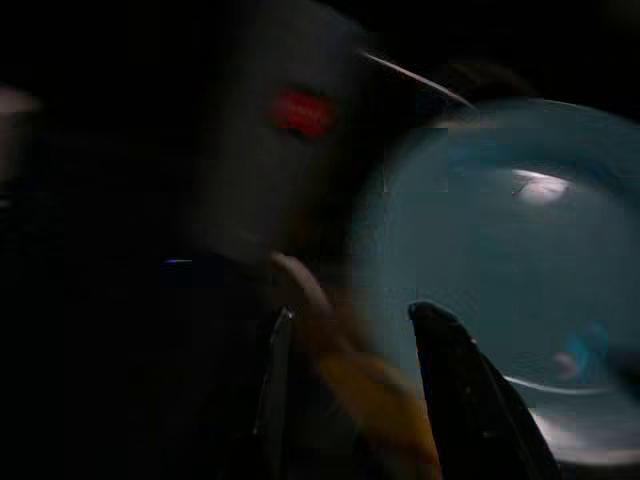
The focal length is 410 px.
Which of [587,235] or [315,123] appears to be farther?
[315,123]

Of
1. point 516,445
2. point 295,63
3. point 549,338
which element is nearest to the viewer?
point 516,445

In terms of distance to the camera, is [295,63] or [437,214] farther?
[295,63]

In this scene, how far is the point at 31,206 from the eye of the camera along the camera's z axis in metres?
0.341

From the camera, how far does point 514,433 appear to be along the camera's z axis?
66 mm

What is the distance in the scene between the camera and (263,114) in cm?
34.5

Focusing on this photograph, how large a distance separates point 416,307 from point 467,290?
10.1 cm

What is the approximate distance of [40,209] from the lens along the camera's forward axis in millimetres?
342

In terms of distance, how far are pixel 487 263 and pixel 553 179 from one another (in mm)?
67

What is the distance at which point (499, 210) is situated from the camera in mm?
219

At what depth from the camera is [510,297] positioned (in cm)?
20.2

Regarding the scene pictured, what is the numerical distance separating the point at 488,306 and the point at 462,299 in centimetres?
1.4

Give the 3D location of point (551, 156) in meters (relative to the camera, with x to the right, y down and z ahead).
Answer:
(0.128, -0.047, 0.225)

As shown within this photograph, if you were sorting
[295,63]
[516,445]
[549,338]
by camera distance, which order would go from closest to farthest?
[516,445] → [549,338] → [295,63]

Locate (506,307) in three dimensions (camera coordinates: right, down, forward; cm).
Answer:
(9.0, 3.3, 19.7)

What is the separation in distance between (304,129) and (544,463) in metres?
0.323

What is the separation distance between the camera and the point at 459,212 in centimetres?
21.9

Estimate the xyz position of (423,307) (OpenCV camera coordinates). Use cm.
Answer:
(2.6, 1.7, 10.4)

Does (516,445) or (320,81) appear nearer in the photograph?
(516,445)

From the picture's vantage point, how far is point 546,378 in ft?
0.623

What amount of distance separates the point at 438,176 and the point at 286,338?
0.488ft

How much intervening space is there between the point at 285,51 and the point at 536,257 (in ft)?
0.812

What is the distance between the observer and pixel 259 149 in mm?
357
